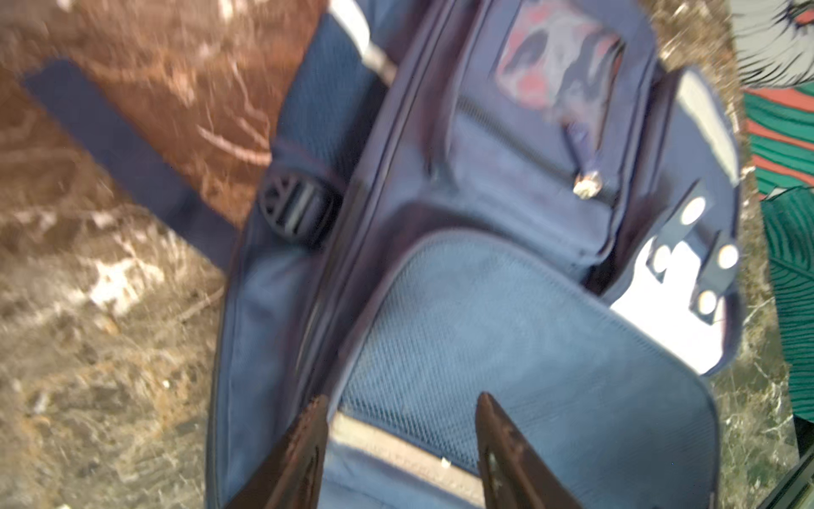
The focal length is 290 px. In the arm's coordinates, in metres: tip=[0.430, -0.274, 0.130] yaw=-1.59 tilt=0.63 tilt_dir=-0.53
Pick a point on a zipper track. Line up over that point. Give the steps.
Zipper track: pixel (464, 104)
Going straight down, the gripper lands at: (377, 384)
Offset right in the image: about 0.041 m
Offset up in the image: about 0.118 m
Image right, in the arm's axes = (cos(yaw), sin(yaw)) = (cos(-1.59), sin(-1.59)) = (-0.019, -1.000)
Image up, in the arm's axes = (-sin(yaw), cos(yaw)) = (1.000, -0.019)
Move = offset right * image right + offset up * image up = 0.041 * (-0.019, -1.000) + 0.118 * (1.000, -0.019) = (0.117, -0.043) m
Goal = tip + move = (0.430, -0.274) + (0.117, -0.043) = (0.547, -0.317) m
Distance to move = sqrt(0.117^2 + (-0.043)^2) = 0.125 m
Lined up to begin with (within 0.02 m)? 0.125 >= 0.02, so no
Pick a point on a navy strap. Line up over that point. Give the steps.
Navy strap: pixel (69, 96)
Going straight down, the gripper lands at: (377, 384)
Offset right in the image: about -0.149 m
Offset up in the image: about 0.130 m
Image right, in the arm's axes = (cos(yaw), sin(yaw)) = (cos(-1.59), sin(-1.59)) = (-0.019, -1.000)
Image up, in the arm's axes = (-sin(yaw), cos(yaw)) = (1.000, -0.019)
Move = offset right * image right + offset up * image up = -0.149 * (-0.019, -1.000) + 0.130 * (1.000, -0.019) = (0.133, 0.147) m
Goal = tip + move = (0.430, -0.274) + (0.133, 0.147) = (0.563, -0.127) m
Distance to move = sqrt(0.133^2 + 0.147^2) = 0.198 m
Lined up to begin with (within 0.02 m)? 0.198 >= 0.02, so no
